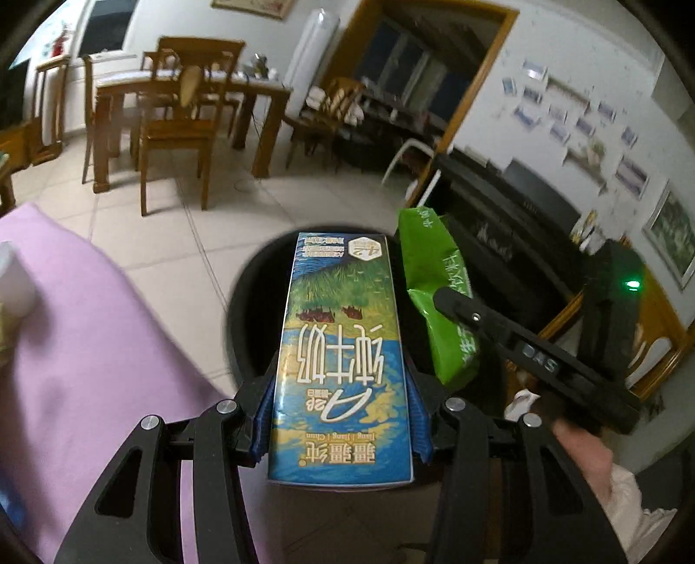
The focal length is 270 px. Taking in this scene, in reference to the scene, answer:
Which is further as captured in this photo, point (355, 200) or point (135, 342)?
point (355, 200)

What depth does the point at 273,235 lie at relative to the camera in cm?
150.8

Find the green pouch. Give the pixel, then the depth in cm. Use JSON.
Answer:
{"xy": [434, 286], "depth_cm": 19.2}

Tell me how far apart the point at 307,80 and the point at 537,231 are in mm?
2996

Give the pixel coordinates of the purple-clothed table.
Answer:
(87, 347)

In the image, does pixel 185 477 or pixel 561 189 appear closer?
pixel 185 477

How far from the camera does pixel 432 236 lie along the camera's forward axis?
0.634ft

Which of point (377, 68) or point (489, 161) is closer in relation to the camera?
point (489, 161)

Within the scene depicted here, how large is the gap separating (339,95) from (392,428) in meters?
2.92

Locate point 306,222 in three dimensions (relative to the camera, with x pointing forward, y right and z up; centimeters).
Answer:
(173.8, -22.9, 46.2)

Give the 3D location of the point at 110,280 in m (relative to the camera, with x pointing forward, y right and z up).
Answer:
(0.136, -0.161, 0.008)

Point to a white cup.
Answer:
(12, 286)

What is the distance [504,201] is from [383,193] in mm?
1612

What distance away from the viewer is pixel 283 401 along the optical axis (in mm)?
81

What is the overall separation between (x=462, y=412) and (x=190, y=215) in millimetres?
1650

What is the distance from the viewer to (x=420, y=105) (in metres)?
3.91

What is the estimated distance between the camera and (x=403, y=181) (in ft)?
11.09

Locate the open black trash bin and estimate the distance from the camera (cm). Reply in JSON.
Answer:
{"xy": [248, 303], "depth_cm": 18.7}

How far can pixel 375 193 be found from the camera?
2626 millimetres

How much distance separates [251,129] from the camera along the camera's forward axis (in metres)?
2.61

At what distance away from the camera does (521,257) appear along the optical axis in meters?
1.23

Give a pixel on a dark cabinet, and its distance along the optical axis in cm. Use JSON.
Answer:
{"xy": [499, 226], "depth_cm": 125.7}
